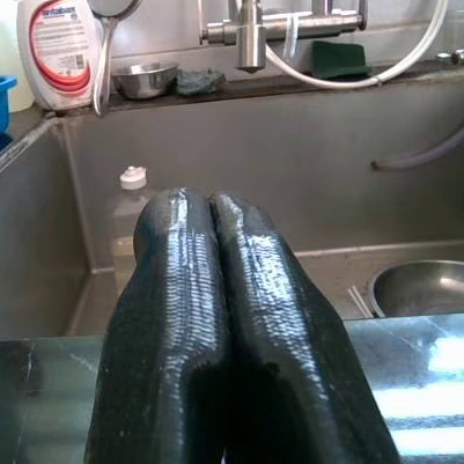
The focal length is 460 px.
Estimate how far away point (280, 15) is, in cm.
52.0
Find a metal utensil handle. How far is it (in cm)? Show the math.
Location: (101, 90)
Opposite edges: (98, 114), (109, 18)
Size in the image = sqrt((109 - 98)^2 + (114 - 18)^2) = 97 px
True size ≈ 11.8 cm
Distance = focal length * true size / size in the image = 460 * 11.8 / 97 = 56.0 cm
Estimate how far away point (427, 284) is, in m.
0.49
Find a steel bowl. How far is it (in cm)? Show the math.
Location: (139, 81)
Opposite edges: (114, 85), (176, 78)
Size in the image = sqrt((176 - 114)^2 + (85 - 78)^2) = 62 px
True size ≈ 7.6 cm
Distance = focal length * true size / size in the image = 460 * 7.6 / 62 = 56.4 cm
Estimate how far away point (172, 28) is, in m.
0.58
